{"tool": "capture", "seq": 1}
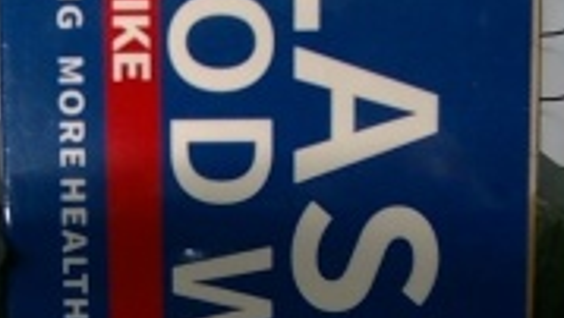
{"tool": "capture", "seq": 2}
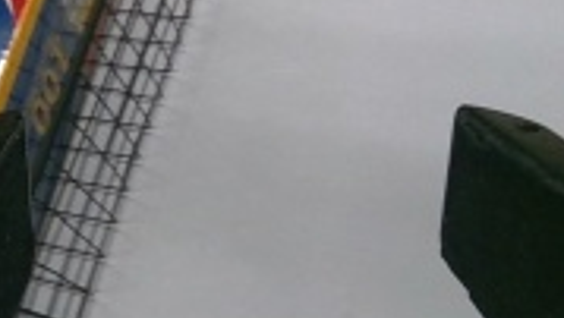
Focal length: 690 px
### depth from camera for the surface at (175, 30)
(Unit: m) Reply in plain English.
Roughly 0.283 meters from the viewpoint.

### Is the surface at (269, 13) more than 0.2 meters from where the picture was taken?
Yes

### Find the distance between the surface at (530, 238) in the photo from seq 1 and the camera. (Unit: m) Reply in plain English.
Maybe 0.065 meters.

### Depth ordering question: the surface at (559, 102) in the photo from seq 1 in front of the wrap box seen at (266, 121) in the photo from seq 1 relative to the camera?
No

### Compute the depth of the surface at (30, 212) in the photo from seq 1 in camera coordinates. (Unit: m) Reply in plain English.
About 0.058 meters from the camera.

